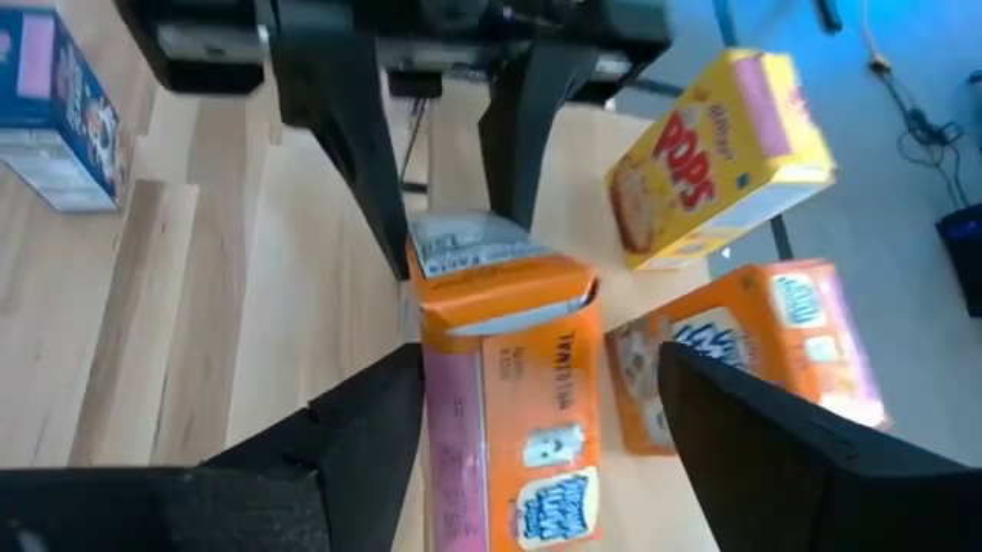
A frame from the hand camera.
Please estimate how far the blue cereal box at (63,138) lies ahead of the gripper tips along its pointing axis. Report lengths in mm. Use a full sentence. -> The fingertips would come level with the blue cereal box at (63,138) after a forward move of 203 mm.
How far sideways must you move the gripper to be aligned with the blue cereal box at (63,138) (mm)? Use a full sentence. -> I need to move sideways to line up with the blue cereal box at (63,138), and the move is 268 mm to the left.
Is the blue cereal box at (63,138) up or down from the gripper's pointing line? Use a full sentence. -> In the end effector's frame, pointing straight at the blue cereal box at (63,138) requires the gripper to move up.
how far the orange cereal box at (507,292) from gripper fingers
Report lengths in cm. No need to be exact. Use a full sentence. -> From the end effector fingertips to the orange cereal box at (507,292) it is 2 cm.
